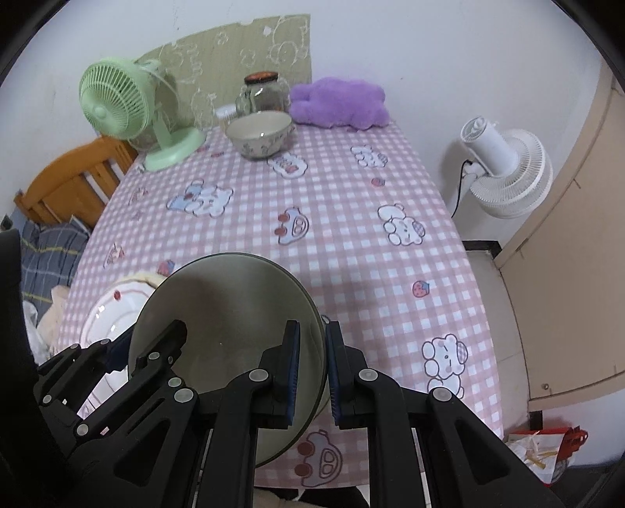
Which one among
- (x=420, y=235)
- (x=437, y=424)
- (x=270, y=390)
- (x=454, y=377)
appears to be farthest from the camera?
(x=420, y=235)

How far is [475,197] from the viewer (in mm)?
541

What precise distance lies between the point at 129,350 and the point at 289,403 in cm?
11.7

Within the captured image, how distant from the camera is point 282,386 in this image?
0.238 ft

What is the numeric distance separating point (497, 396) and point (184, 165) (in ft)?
2.26

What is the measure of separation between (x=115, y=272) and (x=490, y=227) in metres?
1.46

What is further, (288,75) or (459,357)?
(288,75)

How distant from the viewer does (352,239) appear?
1.058ft

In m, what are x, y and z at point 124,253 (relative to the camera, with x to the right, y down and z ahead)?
(-0.330, -0.027, 0.334)

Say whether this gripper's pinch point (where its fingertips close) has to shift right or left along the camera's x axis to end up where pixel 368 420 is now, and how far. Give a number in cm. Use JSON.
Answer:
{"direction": "right", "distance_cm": 1.8}

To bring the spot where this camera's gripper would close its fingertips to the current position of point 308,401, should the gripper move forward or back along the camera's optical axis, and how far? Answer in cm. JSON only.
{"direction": "back", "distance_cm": 3.1}

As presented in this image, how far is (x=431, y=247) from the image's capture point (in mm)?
312

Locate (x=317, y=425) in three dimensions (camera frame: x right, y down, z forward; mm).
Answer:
(7, 162, 209)

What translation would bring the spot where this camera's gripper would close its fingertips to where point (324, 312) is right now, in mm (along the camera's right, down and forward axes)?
(15, 15, 144)

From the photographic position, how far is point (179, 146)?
1.513ft

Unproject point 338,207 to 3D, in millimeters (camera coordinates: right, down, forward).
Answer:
(42, -91, 354)

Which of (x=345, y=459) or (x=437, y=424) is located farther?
(x=345, y=459)

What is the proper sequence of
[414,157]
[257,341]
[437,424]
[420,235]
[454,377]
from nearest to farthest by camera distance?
[437,424], [257,341], [454,377], [420,235], [414,157]

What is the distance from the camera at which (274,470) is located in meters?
0.18

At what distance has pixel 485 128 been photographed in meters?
0.38

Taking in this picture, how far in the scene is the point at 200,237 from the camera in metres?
0.34

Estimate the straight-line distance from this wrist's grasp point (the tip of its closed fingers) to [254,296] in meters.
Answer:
0.04

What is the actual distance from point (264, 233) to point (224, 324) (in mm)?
195

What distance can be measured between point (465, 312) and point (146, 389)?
0.33 meters

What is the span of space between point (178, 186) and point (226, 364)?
39.4 centimetres

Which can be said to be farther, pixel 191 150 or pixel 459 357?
pixel 191 150

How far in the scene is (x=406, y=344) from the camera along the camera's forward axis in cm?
24.8
